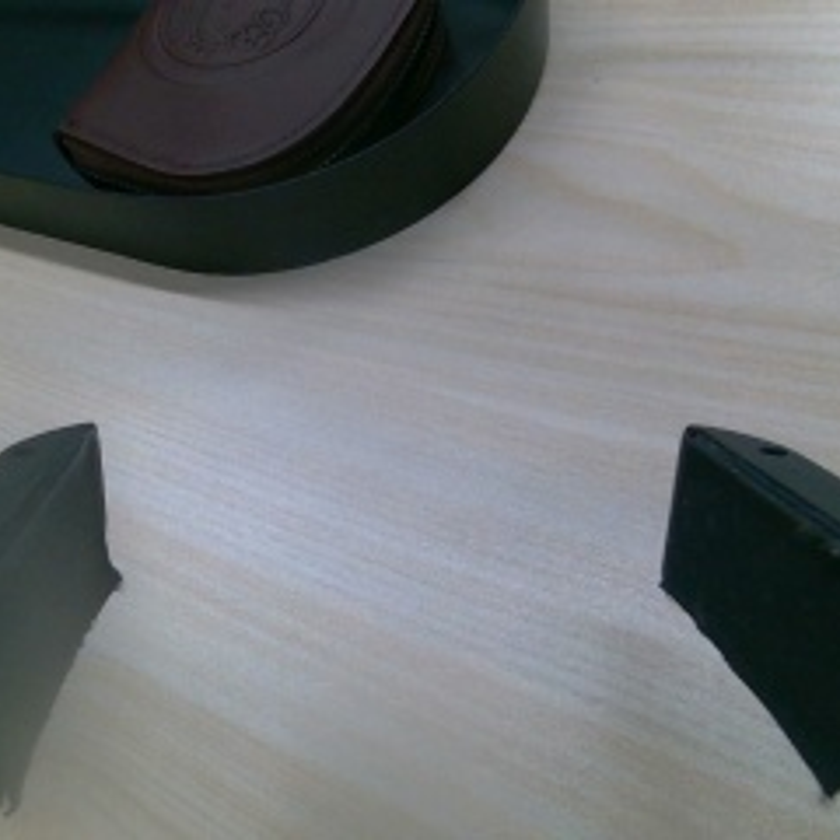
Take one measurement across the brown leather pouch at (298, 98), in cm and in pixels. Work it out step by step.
True span ≈ 9.3 cm
Opposite edges: (78, 98), (421, 98)
Span in pixels = 421 - 78 = 343 px
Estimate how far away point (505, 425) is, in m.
0.163
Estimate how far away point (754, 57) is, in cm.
18.8
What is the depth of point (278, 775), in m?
0.144
